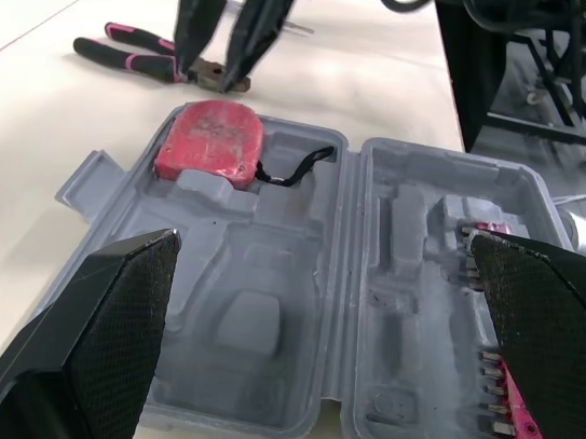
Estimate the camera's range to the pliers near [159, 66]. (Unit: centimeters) 32.8 cm.
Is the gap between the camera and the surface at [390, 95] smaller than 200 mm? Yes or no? No.
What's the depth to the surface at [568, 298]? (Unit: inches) 2.7 in.
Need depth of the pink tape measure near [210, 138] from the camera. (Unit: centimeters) 25.9 cm.
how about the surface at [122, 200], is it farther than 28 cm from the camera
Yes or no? No.
